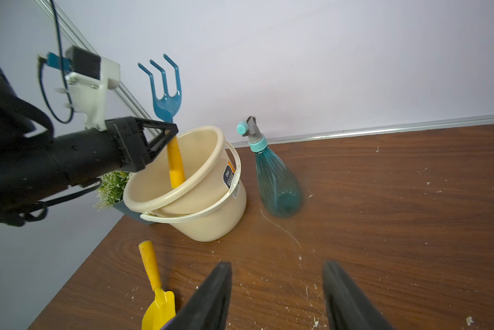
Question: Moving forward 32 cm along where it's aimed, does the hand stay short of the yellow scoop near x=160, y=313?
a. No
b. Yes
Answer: a

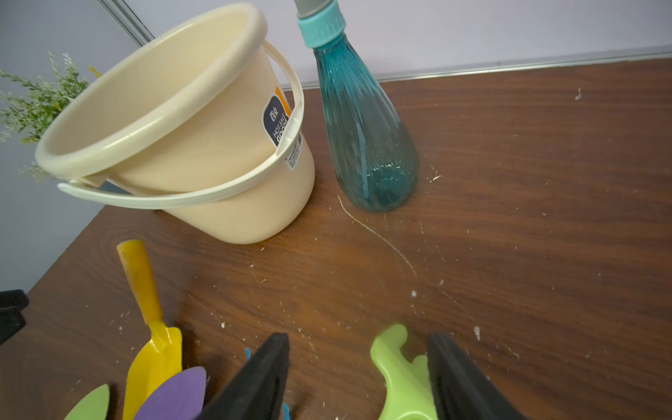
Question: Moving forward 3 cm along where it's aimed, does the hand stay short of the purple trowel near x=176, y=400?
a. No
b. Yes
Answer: b

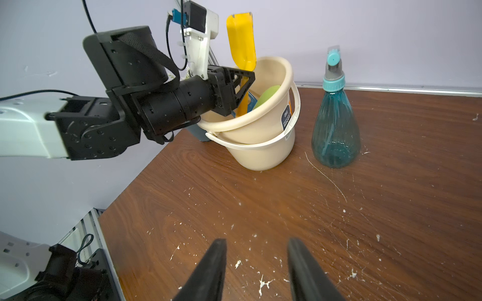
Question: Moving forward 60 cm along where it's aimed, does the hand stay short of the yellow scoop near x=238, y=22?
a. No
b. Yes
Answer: a

